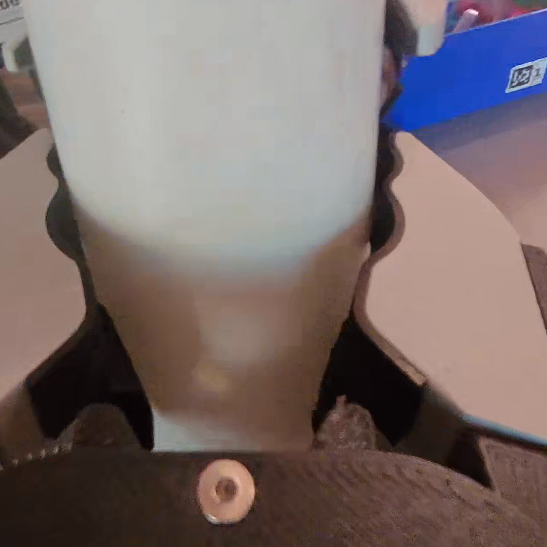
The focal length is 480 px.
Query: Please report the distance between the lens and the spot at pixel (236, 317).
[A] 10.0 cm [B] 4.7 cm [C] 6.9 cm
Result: A
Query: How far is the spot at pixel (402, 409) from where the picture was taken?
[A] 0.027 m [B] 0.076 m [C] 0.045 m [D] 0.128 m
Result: B
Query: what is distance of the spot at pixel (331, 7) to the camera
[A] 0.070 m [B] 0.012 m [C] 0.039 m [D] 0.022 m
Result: A
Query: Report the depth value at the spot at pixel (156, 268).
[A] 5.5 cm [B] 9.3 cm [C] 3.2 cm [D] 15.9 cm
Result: B
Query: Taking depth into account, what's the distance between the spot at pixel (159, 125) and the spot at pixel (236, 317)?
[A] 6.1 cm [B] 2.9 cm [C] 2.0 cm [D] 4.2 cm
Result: D
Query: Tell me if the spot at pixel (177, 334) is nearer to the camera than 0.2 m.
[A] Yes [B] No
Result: A
